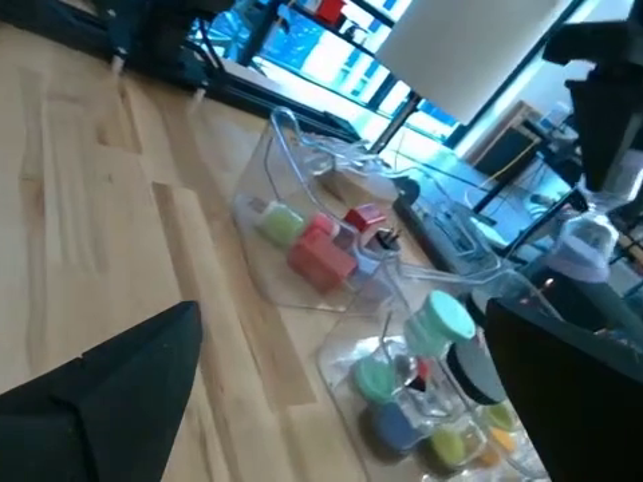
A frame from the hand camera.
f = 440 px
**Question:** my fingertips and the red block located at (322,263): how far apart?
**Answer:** 12.2 in, roughly.

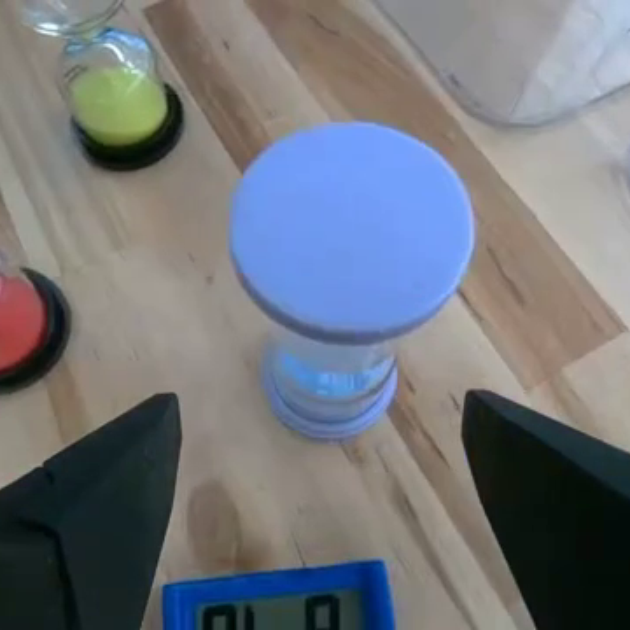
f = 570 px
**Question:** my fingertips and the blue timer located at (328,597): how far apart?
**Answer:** 2.9 in, roughly.

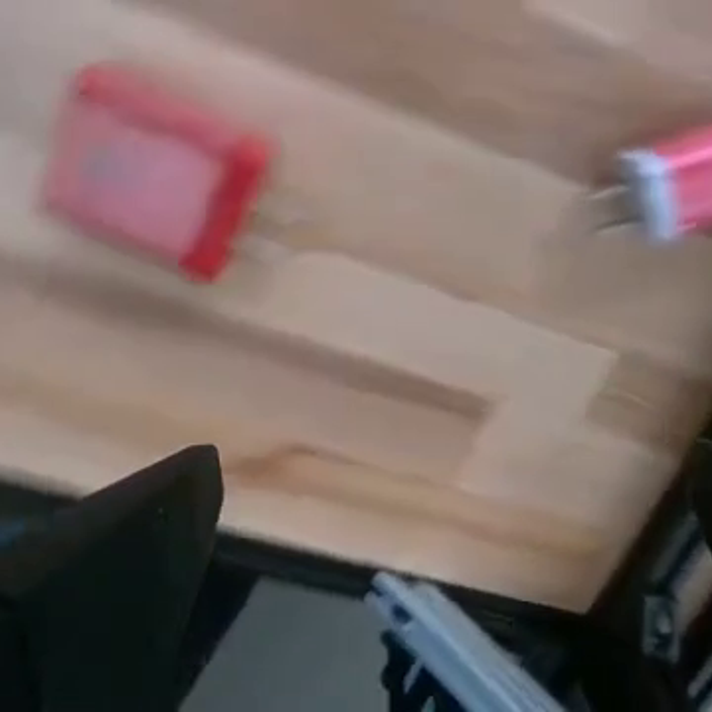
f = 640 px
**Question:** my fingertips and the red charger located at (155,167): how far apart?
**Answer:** 5.3 in, roughly.

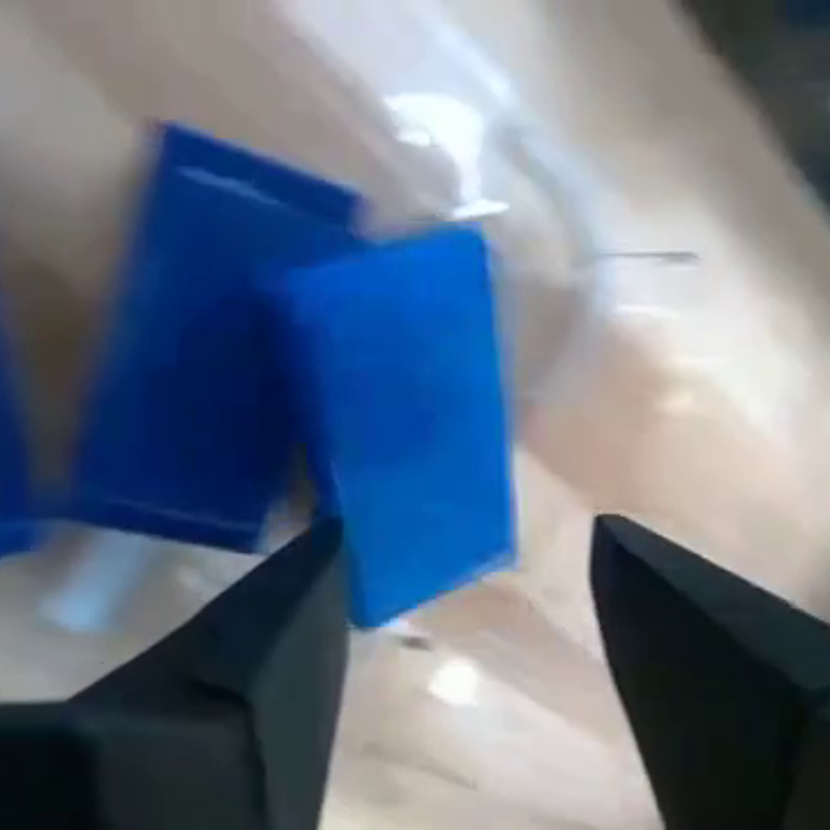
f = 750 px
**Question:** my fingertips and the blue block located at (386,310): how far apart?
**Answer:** 1.5 in, roughly.

